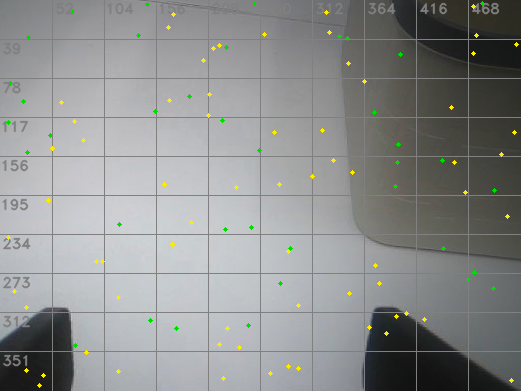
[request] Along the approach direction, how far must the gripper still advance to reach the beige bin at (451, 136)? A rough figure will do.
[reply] 20 centimeters
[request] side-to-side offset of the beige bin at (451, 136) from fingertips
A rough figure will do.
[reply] right by 14 centimeters
